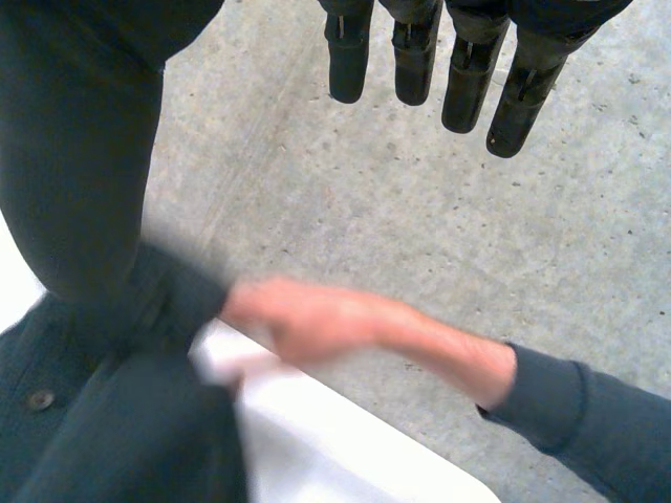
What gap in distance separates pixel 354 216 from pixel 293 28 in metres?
0.318

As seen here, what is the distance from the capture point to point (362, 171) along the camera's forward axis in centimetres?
66.7

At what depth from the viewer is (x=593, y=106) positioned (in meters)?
0.601

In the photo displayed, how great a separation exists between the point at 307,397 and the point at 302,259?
222 mm

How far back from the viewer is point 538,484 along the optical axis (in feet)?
2.221

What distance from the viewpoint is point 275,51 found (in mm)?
669

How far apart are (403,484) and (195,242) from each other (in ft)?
1.644

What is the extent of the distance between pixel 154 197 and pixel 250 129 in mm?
211

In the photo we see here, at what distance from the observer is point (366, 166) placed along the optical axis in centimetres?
66.5

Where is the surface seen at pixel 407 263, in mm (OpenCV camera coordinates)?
(122, 25, 671)

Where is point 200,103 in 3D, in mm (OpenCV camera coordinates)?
(-222, -246, 697)

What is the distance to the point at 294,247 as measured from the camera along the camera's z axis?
27.48 inches

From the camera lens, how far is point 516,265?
64.5 centimetres

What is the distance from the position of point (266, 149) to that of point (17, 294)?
1.316 feet

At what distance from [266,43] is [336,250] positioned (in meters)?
0.357

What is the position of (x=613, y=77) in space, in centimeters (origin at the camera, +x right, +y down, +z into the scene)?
(40.8, -24.8, 59.2)

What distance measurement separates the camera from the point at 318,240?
2.265ft

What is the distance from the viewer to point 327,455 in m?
0.531
